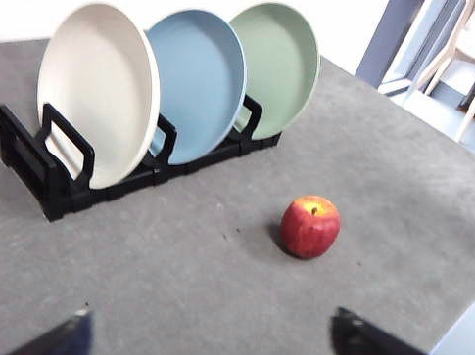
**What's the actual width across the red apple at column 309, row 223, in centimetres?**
Approx. 6.7 centimetres

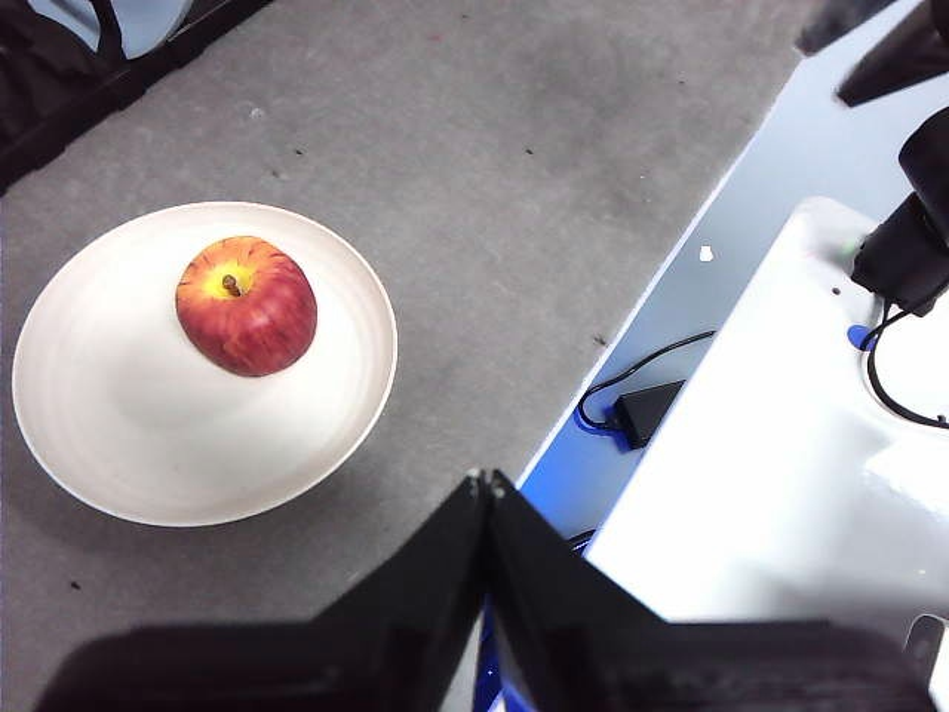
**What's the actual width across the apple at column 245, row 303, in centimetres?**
Approx. 7.6 centimetres

